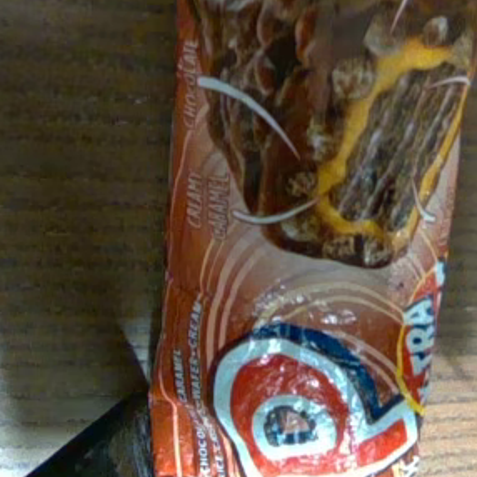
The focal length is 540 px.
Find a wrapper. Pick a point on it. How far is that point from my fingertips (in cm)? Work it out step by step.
Where the fingertips would meet: at (300, 435), depth ~ 9.5 cm
Wrapper: at (331, 24), depth ~ 5.9 cm
Forward = object depth - fingertip depth = 5.9 - 9.5 = -3.6 cm
Right of the fingertips ~ 0.3 cm
Down from the fingertips ~ -5.8 cm
Total distance = sqrt(forward**2 + right**2 + down**2) = sqrt((-3.6)**2 + 0.3**2 + (-5.8)**2) = 6.8 cm
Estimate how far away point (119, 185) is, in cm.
8.6
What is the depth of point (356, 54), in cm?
6.0
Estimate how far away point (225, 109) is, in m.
0.065
